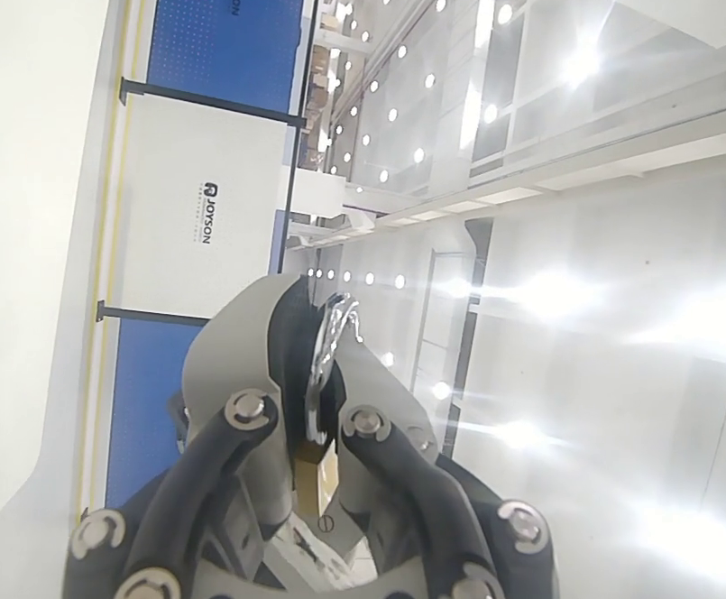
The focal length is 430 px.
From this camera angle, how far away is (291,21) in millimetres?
2864

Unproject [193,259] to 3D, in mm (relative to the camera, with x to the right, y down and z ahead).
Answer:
(-1143, -273, 2839)

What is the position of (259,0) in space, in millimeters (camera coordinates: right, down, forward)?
(-674, -1952, 2790)

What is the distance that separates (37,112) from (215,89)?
9.104 ft

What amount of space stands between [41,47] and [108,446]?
3216 millimetres

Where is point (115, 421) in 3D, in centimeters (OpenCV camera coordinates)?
(-174.9, 86.4, 285.6)

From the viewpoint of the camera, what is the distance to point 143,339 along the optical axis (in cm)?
284.3

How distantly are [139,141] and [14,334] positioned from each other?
9.018 feet

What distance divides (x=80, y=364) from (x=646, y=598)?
23.814 ft

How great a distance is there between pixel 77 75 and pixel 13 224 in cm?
19.1

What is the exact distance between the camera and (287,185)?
2.97 meters

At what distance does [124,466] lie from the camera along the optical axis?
2909mm

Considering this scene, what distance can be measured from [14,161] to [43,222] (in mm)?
92

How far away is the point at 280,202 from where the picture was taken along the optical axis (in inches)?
116.65

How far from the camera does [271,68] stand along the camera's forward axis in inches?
112.41

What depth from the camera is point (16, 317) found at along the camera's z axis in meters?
0.38

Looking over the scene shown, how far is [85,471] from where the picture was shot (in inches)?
112.33

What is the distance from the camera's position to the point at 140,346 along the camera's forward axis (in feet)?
9.32
